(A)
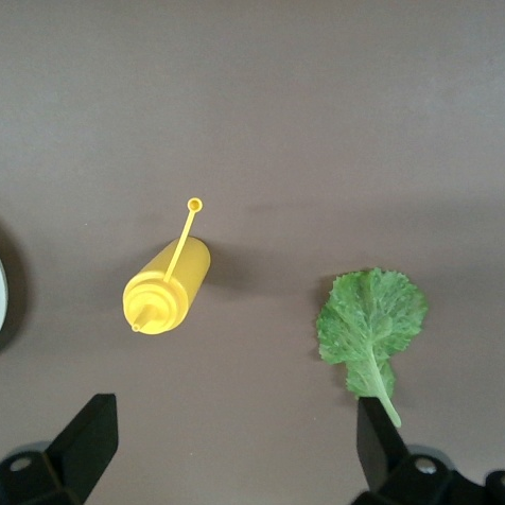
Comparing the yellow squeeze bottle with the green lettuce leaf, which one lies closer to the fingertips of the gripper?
yellow squeeze bottle
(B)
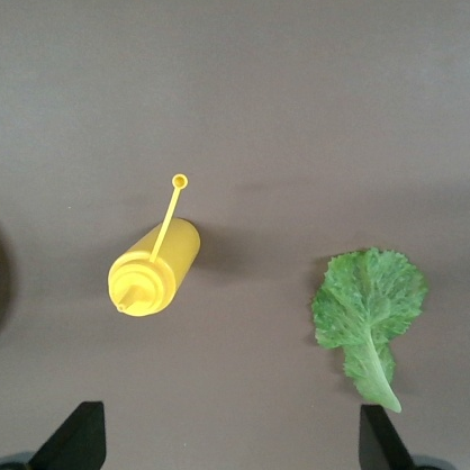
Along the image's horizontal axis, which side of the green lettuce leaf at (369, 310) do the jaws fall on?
left
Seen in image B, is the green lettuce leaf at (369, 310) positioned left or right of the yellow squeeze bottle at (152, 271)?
right
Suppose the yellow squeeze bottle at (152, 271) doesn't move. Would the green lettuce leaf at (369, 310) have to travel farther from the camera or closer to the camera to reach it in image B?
closer
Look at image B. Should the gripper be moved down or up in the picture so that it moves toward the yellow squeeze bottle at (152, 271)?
up
